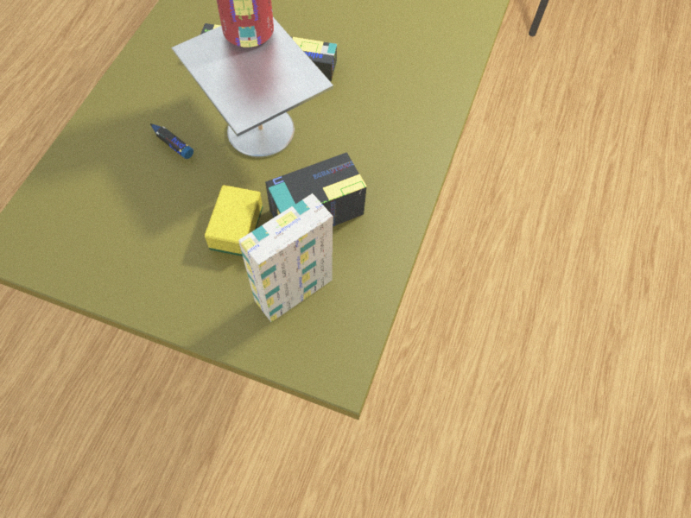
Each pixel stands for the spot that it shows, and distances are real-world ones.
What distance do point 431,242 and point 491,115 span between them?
1.851ft

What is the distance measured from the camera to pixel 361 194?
0.833 meters

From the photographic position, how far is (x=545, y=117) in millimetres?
2148

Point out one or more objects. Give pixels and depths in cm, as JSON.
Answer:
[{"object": "box", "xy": [289, 256], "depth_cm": 69.2}]

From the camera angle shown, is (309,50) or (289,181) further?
(309,50)

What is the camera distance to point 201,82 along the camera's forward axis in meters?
0.810

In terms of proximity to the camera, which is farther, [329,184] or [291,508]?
[291,508]

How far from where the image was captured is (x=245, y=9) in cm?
77.8

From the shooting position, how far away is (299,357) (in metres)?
0.786

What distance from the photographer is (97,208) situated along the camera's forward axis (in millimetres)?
879

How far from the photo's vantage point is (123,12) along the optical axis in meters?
2.329

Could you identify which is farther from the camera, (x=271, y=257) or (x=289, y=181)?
(x=289, y=181)

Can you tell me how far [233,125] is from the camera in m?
0.779

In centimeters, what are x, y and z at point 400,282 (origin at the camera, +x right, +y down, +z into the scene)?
(7.5, 3.2, 83.8)

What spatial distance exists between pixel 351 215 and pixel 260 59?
24.6 cm

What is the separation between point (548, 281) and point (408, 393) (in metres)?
0.559

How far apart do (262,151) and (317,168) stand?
0.132m

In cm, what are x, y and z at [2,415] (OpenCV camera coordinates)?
(-91.5, 41.8, 163.4)
